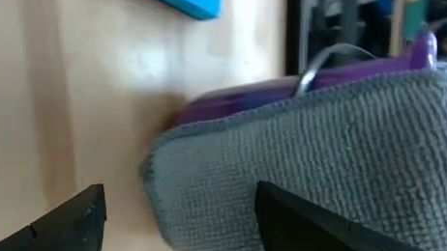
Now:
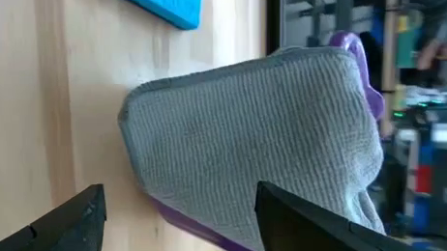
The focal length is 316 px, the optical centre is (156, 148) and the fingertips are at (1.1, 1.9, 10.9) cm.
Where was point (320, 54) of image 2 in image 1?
[411, 82]
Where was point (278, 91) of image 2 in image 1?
[350, 133]
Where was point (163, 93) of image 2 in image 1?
[197, 138]
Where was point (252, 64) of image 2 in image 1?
[314, 96]
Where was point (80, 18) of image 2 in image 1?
[79, 13]
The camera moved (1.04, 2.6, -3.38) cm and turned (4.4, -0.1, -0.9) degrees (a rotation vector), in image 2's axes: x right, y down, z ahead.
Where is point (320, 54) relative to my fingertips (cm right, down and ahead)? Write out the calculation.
Same point in image 1: (411, 82)
Lens distortion: small
Without the rotation = (411, 82) rotated by (-4.4, 0.1, 0.9) degrees = (410, 111)
Parallax in x = 410 - 320 = 90 px
Pixels from centre = 410 - 156 = 254 px
Depth = (focal length * move right - pixels from centre * move ahead) / parallax = (316 * 1.04 - 254 * (-3.38)) / 90 = (328.64 - (-858.52)) / 90 = 1187.16 / 90 = 13.2 cm
Right of the camera = (x - centre x) * depth / focal length = (320 - 156) * 13.2 / 316 = 6.9 cm
Down from the camera = (y - centre y) * depth / focal length = (54 - 148) * 13.2 / 316 = -3.9 cm
From the fingertips = (right, down, depth) - fingertips = (6.9, -3.9, 13.2) - (1.1, 1.9, 10.9) = (5.8, -5.8, 2.3) cm
Between the fingers? no
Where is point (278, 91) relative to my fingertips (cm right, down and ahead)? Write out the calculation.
Same point in image 1: (350, 133)
Lens distortion: small
Without the rotation = (350, 133) rotated by (-4.4, 0.1, 0.9) degrees = (351, 160)
Parallax in x = 351 - 278 = 73 px
Pixels from centre = 351 - 156 = 195 px
Depth = (focal length * move right - pixels from centre * move ahead) / parallax = (316 * 1.04 - 195 * (-3.38)) / 73 = (328.64 - (-659.1)) / 73 = 987.74 / 73 = 13.5 cm
Right of the camera = (x - centre x) * depth / focal length = (278 - 156) * 13.5 / 316 = 5.2 cm
Down from the camera = (y - centre y) * depth / focal length = (91 - 148) * 13.5 / 316 = -2.4 cm
From the fingertips = (right, down, depth) - fingertips = (5.2, -2.4, 13.5) - (1.1, 1.9, 10.9) = (4.1, -4.3, 2.6) cm
Between the fingers? no
